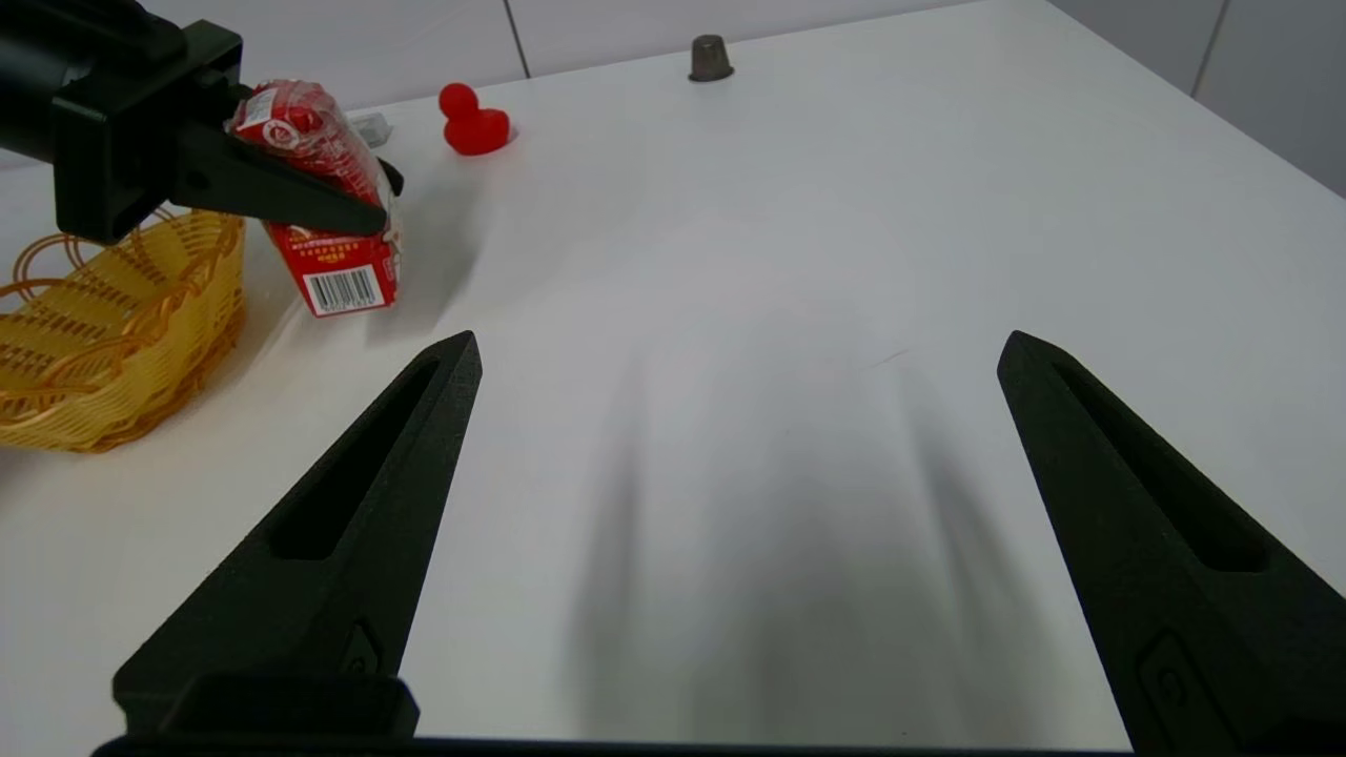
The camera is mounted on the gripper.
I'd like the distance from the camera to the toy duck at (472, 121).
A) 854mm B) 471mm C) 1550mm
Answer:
B)
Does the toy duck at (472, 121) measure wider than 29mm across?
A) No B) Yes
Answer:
B)
